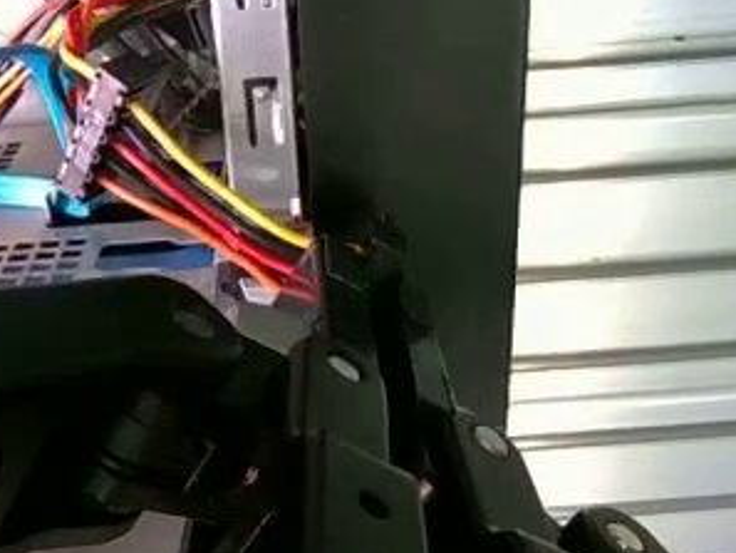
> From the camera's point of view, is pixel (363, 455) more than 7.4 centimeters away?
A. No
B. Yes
B
